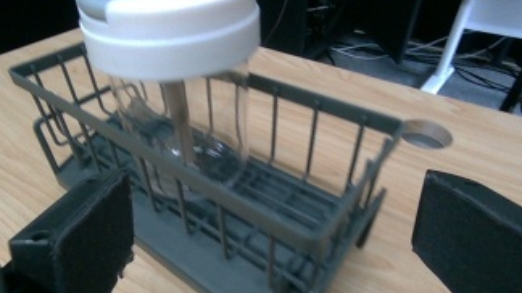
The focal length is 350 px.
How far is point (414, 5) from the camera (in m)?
1.37
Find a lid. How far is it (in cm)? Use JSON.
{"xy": [171, 29], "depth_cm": 13.4}
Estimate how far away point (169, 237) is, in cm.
22.7
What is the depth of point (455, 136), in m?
0.33
